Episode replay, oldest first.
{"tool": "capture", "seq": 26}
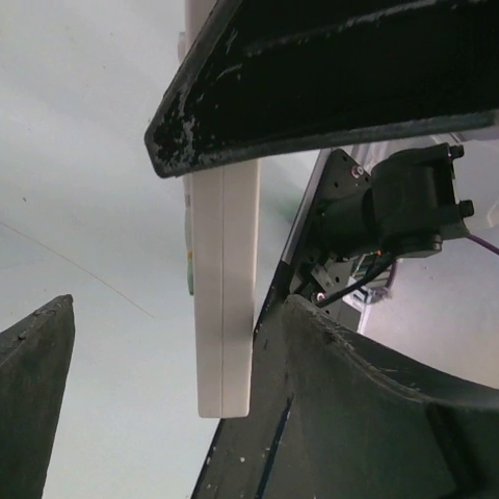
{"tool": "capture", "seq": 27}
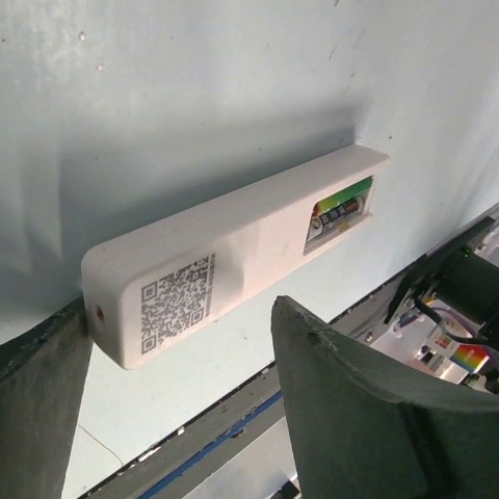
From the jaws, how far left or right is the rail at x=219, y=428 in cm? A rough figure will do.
right 3 cm

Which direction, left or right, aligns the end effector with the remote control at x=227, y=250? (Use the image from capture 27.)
right

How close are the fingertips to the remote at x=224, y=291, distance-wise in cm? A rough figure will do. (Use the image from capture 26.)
2 cm

